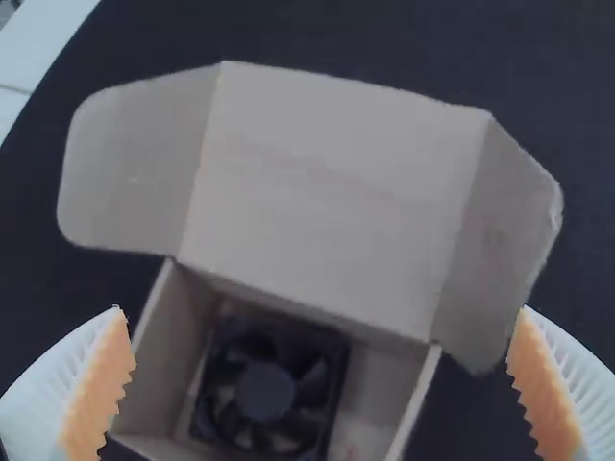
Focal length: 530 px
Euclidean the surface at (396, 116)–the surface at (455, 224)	2.5 in
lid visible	true
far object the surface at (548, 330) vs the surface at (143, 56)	the surface at (143, 56)
